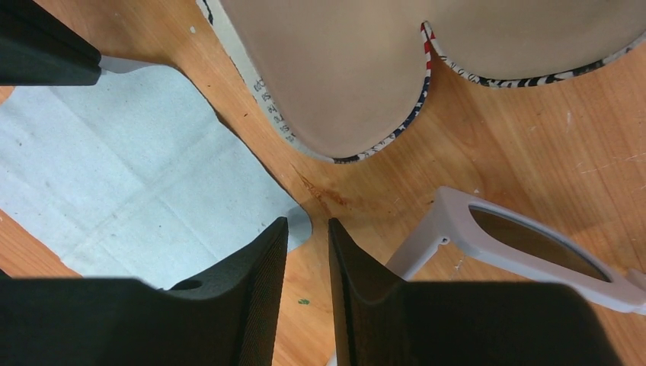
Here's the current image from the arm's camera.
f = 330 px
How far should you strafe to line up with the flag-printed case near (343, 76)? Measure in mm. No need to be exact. right: 13 mm
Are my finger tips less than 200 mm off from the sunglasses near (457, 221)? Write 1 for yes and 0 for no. 1
